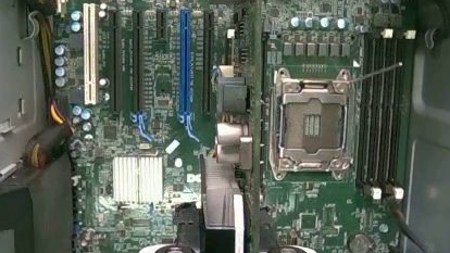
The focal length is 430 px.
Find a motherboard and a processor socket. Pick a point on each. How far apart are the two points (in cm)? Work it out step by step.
Motherboard: at (153, 61), depth ~ 37.8 cm
Processor socket: at (311, 135), depth ~ 38.8 cm
Gap across the image ~ 15.6 cm
Depth gap = 38.8 - 37.8 = 1.0 cm
Total distance = sqrt(gap across the image**2 + depth gap**2) = sqrt(15.6**2 + 1.0**2) = 15.6 cm
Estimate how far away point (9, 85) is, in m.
0.300
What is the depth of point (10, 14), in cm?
30.0
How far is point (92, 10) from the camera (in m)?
0.359
